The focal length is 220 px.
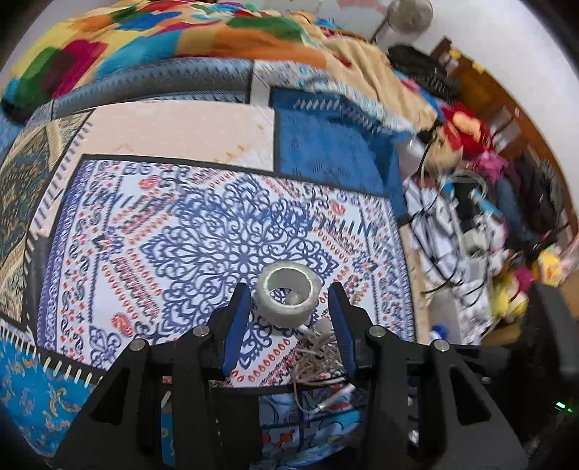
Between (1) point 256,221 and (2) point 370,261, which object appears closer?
(1) point 256,221

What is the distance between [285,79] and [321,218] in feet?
0.69

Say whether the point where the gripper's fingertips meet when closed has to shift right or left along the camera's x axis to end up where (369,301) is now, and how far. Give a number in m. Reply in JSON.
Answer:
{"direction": "right", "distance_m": 0.065}

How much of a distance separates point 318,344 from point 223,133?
0.19 meters

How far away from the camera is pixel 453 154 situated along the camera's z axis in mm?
473

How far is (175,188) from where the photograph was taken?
0.15 meters

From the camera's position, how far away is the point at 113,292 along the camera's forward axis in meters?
0.10

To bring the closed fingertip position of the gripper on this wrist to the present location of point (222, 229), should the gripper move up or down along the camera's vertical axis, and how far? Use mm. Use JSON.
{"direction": "up", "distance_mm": 37}

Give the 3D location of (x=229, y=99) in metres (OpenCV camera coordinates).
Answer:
(-0.082, -0.184, 0.256)

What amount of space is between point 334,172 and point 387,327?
6.01 inches

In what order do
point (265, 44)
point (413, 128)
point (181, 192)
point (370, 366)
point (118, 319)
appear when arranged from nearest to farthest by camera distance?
point (370, 366), point (118, 319), point (181, 192), point (265, 44), point (413, 128)

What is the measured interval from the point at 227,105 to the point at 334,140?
0.12 meters

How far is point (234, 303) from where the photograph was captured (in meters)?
0.10

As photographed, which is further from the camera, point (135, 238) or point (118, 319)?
point (135, 238)

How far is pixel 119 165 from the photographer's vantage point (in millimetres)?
136

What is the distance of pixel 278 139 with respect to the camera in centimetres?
20.3

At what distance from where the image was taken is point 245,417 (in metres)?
0.10

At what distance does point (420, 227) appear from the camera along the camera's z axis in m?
0.36

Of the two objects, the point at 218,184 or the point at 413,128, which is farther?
the point at 413,128

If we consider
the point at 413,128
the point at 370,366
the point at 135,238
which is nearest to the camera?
the point at 370,366

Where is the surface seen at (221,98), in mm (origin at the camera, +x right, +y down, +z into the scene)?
(-94, -185, 254)

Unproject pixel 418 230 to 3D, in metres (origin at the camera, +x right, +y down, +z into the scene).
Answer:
(0.228, -0.005, 0.349)

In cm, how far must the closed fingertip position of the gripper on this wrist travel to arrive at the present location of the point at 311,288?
1.7

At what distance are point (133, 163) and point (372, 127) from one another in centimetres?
33.1

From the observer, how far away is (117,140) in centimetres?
14.3

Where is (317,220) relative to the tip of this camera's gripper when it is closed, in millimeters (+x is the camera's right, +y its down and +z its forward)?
(23, -45, 48)

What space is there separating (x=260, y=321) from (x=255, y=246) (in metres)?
0.05
